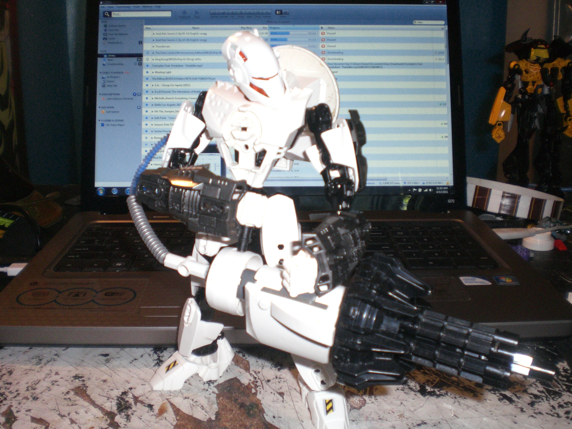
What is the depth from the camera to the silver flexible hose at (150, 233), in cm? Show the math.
Edge pixels: (127, 198), (164, 260)
Physical span parallel to the image plane ≈ 4.1 cm
Span in the image = √((164 − 127)² + (260 − 198)²) = 72 px
Focal length ≈ 630 px
Depth = focal length × physical span / span in the image = 630 × 4.1 / 72 = 35.9 cm
